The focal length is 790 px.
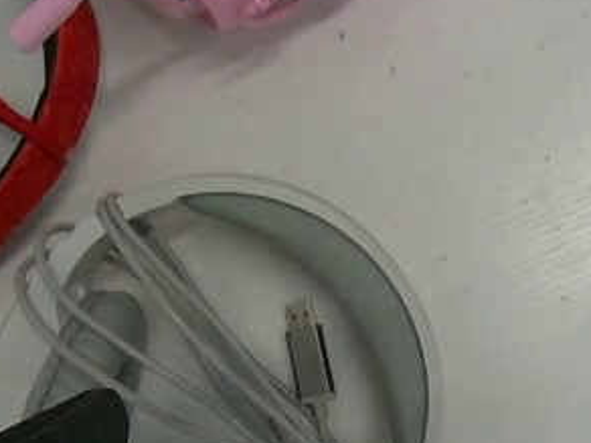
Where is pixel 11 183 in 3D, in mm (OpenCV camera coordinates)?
(-119, -15, 352)

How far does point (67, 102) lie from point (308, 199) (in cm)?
12.0

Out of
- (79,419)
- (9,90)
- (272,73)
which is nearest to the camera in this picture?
(79,419)

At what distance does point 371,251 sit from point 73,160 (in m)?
0.169

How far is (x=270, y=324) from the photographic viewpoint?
37.4 centimetres

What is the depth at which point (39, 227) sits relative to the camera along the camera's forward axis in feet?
1.329

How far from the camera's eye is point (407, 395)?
318 millimetres

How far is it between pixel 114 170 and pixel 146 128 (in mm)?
26

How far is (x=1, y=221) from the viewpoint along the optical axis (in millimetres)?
360

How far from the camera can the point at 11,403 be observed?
302 millimetres

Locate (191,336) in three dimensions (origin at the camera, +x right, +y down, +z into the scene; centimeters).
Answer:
(-4.7, 5.3, 36.4)

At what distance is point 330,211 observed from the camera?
0.320 m

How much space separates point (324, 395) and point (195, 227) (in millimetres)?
101

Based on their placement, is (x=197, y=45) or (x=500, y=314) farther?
(x=197, y=45)

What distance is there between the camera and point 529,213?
0.352m

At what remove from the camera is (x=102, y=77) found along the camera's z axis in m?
0.407

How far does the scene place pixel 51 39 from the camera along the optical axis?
36.2cm

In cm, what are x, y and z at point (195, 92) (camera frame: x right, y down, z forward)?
(-4.6, -6.0, 39.5)

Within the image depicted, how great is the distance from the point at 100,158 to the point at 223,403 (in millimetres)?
133

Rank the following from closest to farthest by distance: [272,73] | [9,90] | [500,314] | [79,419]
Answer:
[79,419] < [500,314] < [272,73] < [9,90]

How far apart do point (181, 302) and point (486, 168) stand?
15.1 centimetres
